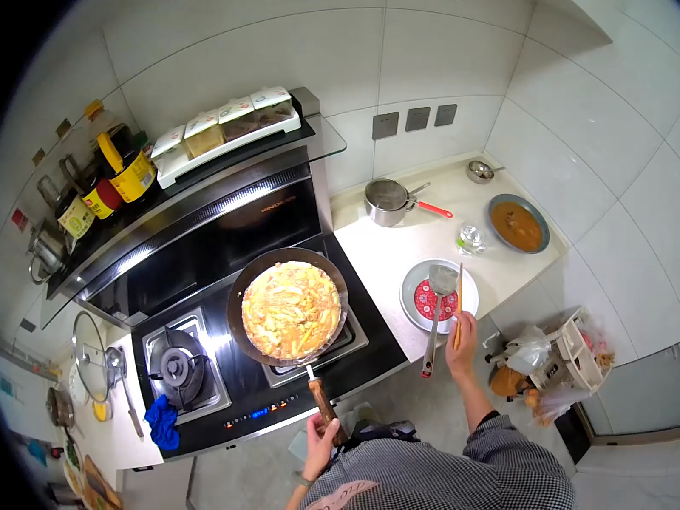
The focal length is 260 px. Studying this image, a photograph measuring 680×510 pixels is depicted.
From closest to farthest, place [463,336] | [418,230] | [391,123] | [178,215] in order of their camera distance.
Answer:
[178,215], [463,336], [391,123], [418,230]

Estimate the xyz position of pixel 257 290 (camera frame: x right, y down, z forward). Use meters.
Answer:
(-0.236, 0.097, 0.712)

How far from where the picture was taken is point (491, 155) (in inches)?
39.86

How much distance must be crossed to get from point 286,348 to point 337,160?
0.589 metres

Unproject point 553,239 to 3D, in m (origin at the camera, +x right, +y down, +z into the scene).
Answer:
(0.809, -0.073, 0.756)

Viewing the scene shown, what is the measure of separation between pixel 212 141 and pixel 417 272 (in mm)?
641

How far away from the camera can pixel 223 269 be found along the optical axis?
0.825m

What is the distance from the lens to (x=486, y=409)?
409mm

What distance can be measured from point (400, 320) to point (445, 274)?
0.675 ft

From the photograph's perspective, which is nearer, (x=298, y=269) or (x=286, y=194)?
(x=298, y=269)

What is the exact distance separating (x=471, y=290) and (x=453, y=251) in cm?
18.2

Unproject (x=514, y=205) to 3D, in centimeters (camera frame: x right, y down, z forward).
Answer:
(68.0, -20.7, 85.3)

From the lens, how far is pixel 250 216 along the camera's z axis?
2.638 ft

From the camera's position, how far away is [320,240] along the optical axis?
90.3cm

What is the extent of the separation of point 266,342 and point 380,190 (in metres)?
0.568

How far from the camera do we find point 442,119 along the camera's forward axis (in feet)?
2.542

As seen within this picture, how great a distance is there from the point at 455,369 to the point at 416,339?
202 millimetres

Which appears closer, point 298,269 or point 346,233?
point 298,269

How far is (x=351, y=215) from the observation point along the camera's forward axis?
92.1cm

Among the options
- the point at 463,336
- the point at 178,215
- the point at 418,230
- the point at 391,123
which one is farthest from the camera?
the point at 418,230

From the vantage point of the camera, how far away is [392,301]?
2.480 ft

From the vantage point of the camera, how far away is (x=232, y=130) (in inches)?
17.01
